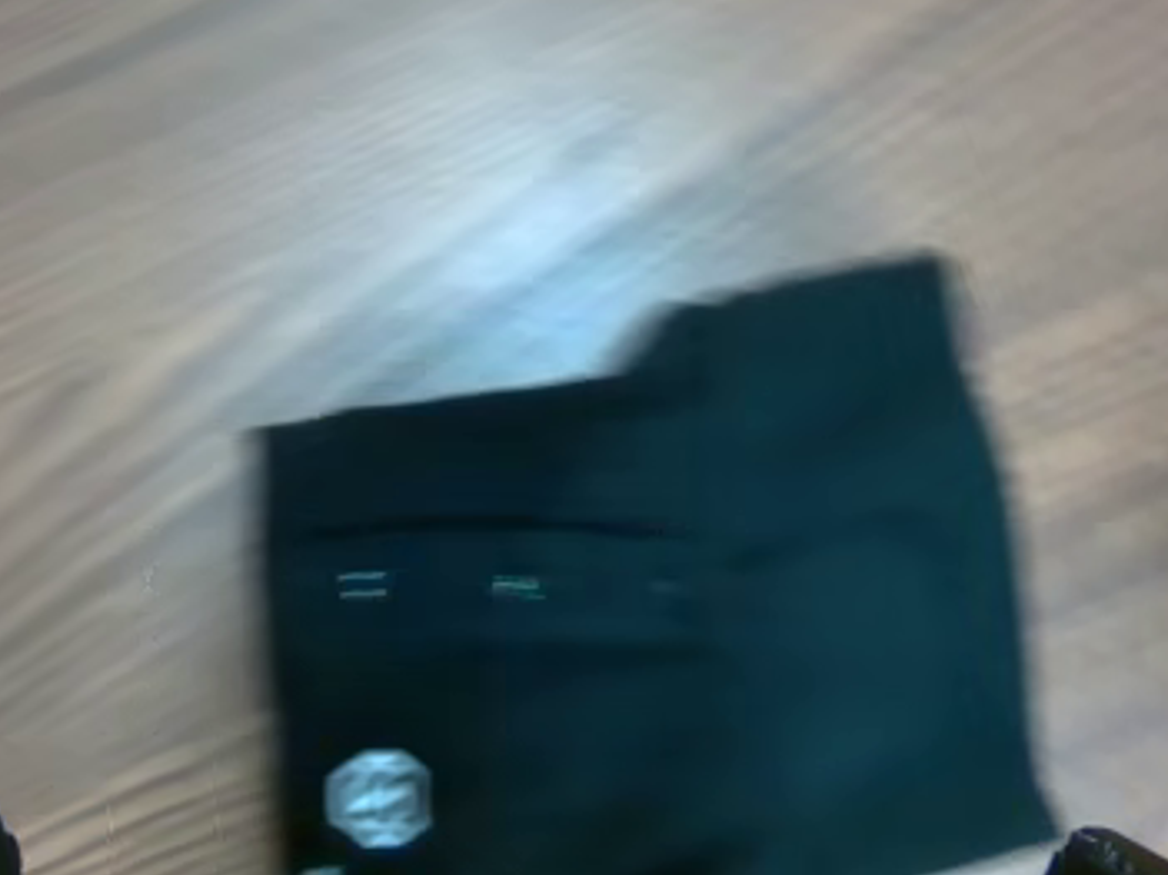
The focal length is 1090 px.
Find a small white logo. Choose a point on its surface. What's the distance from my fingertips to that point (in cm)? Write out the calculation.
Where the fingertips would meet: at (525, 867), depth: about 9.5 cm
Small white logo: at (381, 783), depth: about 32.3 cm
Forward = object depth - fingertip depth = 32.3 - 9.5 = 22.8 cm
Right of the fingertips: about -4.5 cm
Down from the fingertips: about 5.6 cm
Straight-line distance = sqrt(forward^2 + right^2 + down^2) = sqrt(22.8^2 + (-4.5)^2 + 5.6^2) = 23.9 cm
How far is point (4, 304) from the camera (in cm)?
33.5
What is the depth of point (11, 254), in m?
0.34
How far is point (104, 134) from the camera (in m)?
0.34
